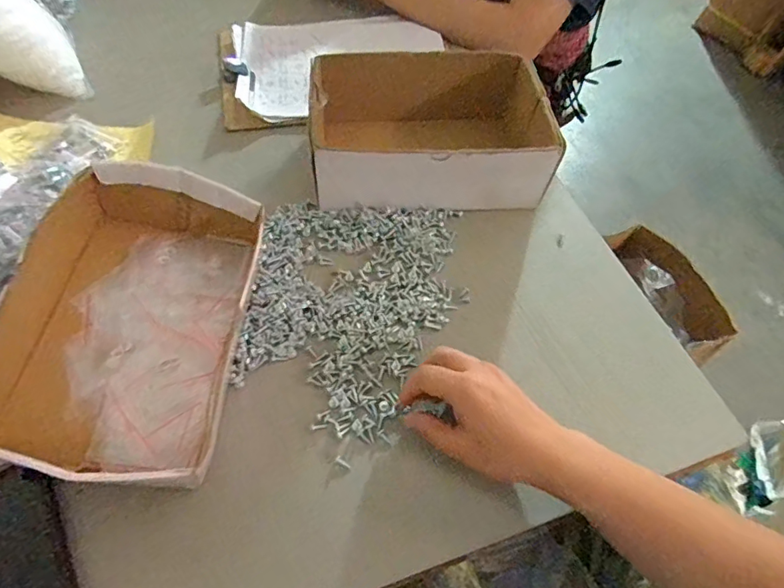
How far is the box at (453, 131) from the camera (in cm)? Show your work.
Opposite edges: (309, 136), (564, 138)
Actual size ~ 28.0 cm
Size in the image = sqrt((564 - 309)**2 + (138 - 136)**2) = 255 px
Focal length ~ 490 px
Depth = focal length * actual size / size in the image = 490 * 28.0 / 255 = 53.8 cm
